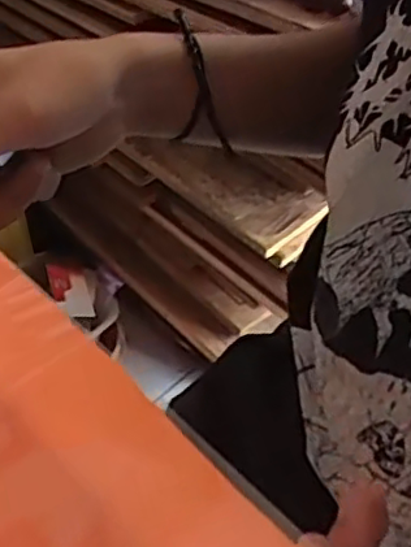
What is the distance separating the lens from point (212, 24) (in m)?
0.716

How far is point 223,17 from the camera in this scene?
71.0 cm

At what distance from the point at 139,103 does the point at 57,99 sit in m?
0.054

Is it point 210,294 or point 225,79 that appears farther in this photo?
point 210,294

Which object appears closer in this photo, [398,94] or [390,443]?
[398,94]

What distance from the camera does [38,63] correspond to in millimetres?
292

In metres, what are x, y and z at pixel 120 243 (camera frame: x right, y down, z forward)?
(-0.125, -0.045, 1.068)

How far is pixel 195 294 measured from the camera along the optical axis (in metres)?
1.041

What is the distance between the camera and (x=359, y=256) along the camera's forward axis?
0.317 metres

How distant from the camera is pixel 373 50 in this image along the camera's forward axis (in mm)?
292

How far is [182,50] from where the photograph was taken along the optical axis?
0.347 meters

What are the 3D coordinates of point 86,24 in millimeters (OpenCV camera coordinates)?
(-144, -305, 845)

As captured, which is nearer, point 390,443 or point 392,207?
point 392,207

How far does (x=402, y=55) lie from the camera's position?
0.286 metres

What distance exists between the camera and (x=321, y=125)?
0.415 meters

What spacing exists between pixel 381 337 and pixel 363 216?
0.055 metres

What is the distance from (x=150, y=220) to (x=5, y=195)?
0.722 meters

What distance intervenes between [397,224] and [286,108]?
4.49 inches

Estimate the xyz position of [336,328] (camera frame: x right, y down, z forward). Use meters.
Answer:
(0.055, 0.022, 0.331)

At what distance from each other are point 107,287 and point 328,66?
0.706 meters

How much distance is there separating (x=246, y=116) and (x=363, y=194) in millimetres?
103

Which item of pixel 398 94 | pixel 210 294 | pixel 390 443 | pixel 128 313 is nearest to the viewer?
pixel 398 94

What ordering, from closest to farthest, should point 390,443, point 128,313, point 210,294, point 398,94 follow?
point 398,94
point 390,443
point 210,294
point 128,313
